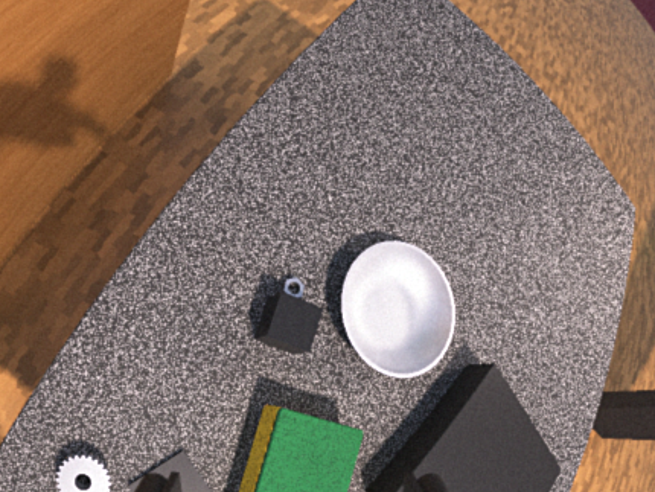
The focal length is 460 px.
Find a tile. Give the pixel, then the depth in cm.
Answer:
(192,486), 29.7 cm

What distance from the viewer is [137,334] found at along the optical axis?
315 mm

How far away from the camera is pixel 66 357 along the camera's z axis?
0.943 feet

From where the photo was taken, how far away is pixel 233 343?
34.5 centimetres

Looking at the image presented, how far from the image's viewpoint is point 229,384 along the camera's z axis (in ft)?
1.098

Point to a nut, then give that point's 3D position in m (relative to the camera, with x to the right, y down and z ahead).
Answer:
(296, 284), at (-0.026, 0.031, 0.375)

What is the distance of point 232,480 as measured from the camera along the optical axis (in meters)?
0.315

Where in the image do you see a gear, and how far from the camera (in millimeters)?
[79, 489], 251 millimeters

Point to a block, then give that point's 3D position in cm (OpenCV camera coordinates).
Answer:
(288, 323), at (-2.8, 5.7, 33.1)

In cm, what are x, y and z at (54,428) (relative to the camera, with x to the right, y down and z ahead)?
(-19.6, 12.8, 26.9)

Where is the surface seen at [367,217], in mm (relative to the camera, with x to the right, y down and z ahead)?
(38, -27, 429)

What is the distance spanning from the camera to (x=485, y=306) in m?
0.467

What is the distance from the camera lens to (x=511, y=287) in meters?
0.492

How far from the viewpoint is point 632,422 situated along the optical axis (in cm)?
123.7

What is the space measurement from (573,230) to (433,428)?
370 millimetres

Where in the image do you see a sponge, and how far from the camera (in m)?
(294,485), 0.295 m

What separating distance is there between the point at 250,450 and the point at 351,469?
0.262 feet

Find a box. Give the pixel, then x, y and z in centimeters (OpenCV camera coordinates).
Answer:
[477, 460], at (14.0, 19.0, 36.8)
